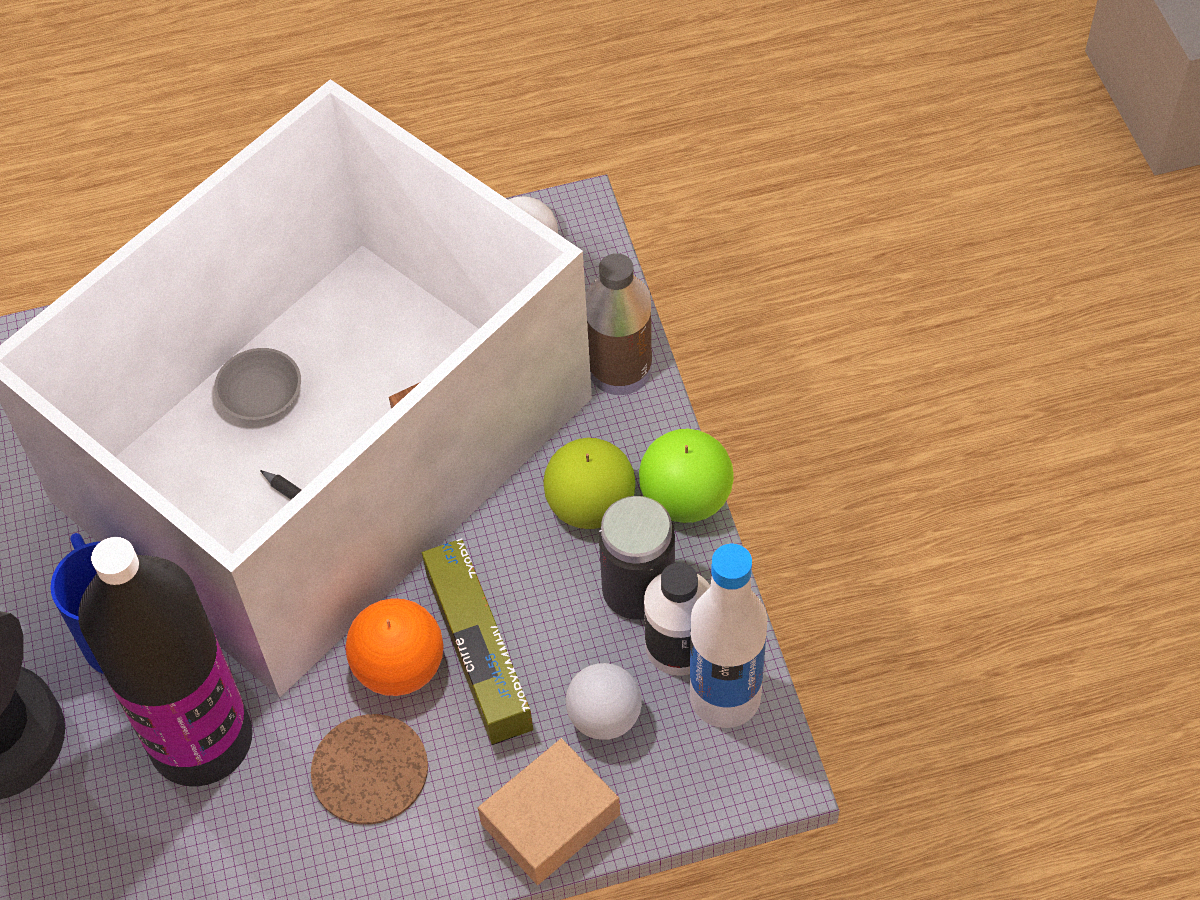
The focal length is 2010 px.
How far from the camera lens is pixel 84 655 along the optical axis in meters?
1.712

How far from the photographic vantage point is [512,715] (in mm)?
1643

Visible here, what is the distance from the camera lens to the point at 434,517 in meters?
1.741

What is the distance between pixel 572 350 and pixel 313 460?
10.34 inches

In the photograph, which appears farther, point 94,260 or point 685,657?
point 94,260

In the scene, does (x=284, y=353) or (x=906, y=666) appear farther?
(x=906, y=666)

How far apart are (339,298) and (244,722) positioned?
0.460 metres

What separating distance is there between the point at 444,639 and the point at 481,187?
0.388 metres

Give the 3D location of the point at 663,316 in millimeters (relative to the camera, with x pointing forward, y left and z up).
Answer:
(2723, -86, 181)

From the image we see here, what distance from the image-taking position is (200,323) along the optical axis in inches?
71.72

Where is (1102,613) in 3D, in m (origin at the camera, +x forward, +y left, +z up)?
(2.462, -0.615, -0.200)

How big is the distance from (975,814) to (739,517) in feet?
1.571

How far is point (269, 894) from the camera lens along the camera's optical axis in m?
1.611

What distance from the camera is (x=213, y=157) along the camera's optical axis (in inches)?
114.18

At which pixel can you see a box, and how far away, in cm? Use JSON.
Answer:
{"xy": [549, 811], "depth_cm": 160.2}

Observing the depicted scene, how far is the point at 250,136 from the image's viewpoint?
9.579 ft

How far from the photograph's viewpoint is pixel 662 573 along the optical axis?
1623mm

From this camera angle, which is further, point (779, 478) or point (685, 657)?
point (779, 478)
